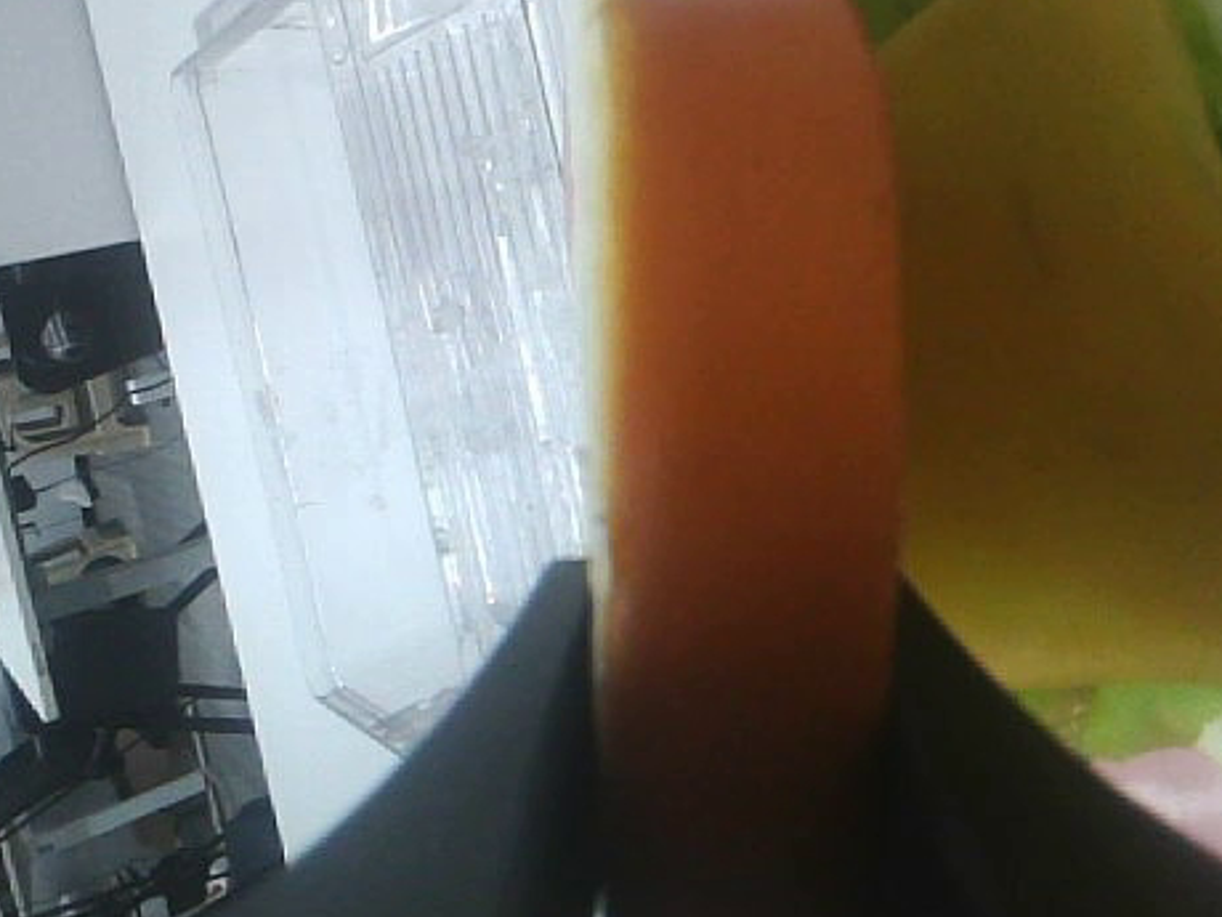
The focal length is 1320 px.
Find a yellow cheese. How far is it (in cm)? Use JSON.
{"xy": [1151, 501], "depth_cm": 13.5}
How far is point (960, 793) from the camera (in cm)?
7.7
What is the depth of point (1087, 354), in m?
0.139
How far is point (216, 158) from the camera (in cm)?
39.4
